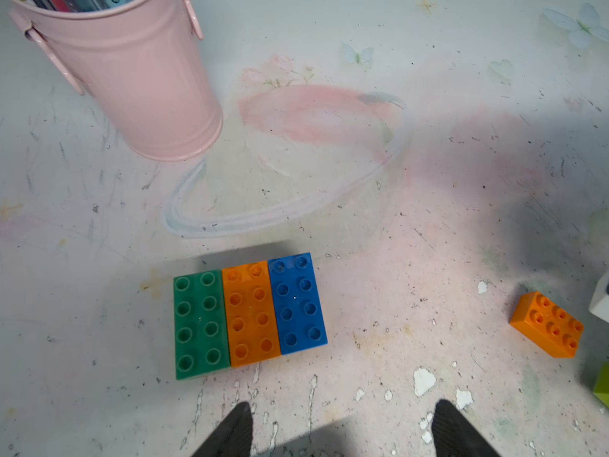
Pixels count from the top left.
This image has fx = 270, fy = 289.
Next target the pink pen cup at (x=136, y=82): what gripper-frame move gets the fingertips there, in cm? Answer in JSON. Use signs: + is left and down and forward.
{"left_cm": 14.3, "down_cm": -10.4, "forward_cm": 15.3}

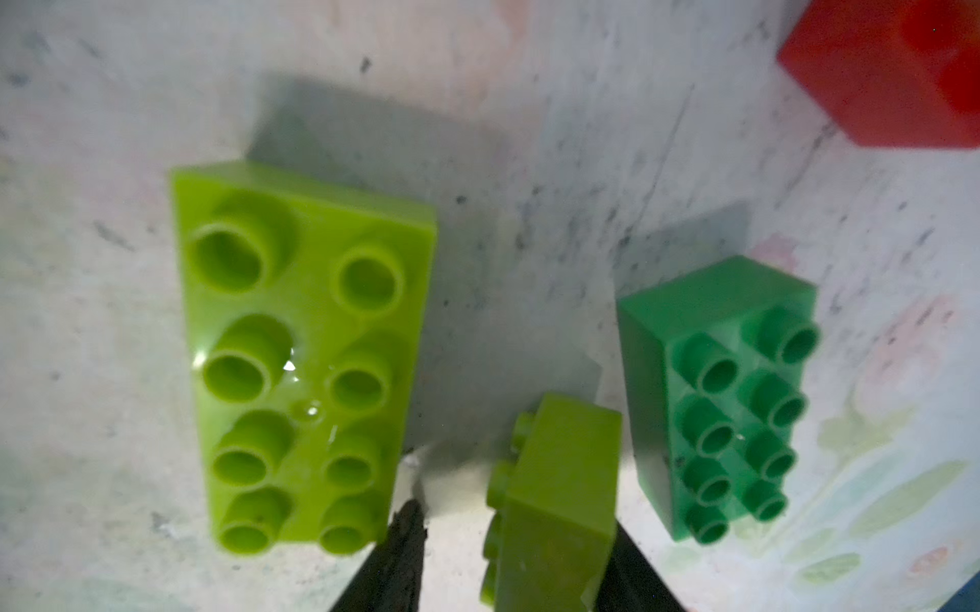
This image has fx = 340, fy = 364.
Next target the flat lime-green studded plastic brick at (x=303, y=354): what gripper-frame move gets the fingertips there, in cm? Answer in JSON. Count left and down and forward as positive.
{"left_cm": 3.0, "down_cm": -5.9, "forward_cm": -1.8}

